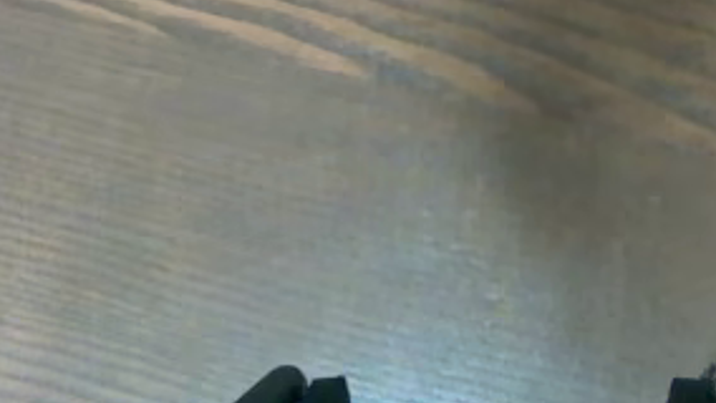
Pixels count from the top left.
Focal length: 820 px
Input: Checking: how far is the surface at x=298, y=318 from my camera right now?
A: 287 millimetres
B: 429 millimetres
Output: A: 287 millimetres
Input: The surface at x=659, y=306: more than 100 millimetres from the lens or not?
A: Yes
B: No
Output: A: Yes
Input: What depth would a depth sensor at the camera report for the surface at x=692, y=167?
A: 2812 millimetres
B: 584 millimetres
C: 1281 millimetres
D: 266 millimetres
Output: D: 266 millimetres
Input: From where this photo was taken, how far away is the surface at x=661, y=263?
A: 848 millimetres
B: 474 millimetres
C: 265 millimetres
D: 1517 millimetres
Output: C: 265 millimetres
Input: Work out how far the surface at x=298, y=109 is from the camera's viewpoint.
A: 145 millimetres
B: 295 millimetres
C: 601 millimetres
Output: B: 295 millimetres
